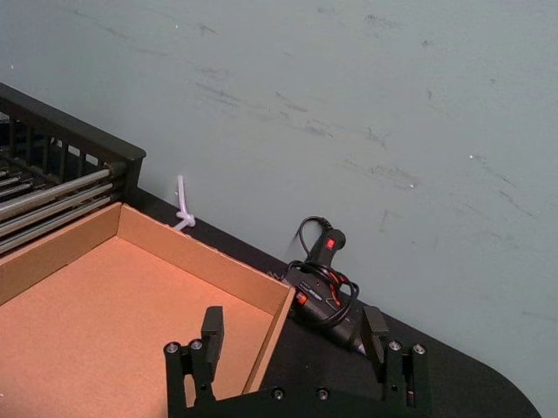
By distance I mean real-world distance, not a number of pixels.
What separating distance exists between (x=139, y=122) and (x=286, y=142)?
0.199m

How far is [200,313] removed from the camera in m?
0.313

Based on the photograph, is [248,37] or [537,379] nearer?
[248,37]

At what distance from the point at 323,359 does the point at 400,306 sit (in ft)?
0.481

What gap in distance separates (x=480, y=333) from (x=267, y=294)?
10.40 inches

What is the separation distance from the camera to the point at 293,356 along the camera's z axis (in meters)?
0.309

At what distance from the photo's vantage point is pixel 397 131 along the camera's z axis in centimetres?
35.2

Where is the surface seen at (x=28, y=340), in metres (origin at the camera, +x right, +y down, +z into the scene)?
(-0.176, 0.088, 0.237)

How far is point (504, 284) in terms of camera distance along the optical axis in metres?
0.374

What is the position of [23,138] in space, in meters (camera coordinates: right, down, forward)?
(-0.315, -0.092, 0.415)

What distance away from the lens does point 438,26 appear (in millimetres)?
313

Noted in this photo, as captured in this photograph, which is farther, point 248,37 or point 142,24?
point 142,24

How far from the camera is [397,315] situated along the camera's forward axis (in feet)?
1.385

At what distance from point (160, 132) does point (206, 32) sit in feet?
0.437

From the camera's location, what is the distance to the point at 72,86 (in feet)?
1.494

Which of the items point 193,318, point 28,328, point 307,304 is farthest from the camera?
point 307,304

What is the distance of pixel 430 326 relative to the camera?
0.415 m

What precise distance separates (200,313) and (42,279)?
0.435 feet

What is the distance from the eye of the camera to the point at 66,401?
21.3 cm

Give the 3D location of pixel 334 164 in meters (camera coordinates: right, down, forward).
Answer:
(0.059, -0.056, 0.381)

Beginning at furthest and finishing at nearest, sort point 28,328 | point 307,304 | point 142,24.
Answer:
1. point 142,24
2. point 307,304
3. point 28,328

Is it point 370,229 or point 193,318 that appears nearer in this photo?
point 193,318

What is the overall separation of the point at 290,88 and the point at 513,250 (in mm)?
292
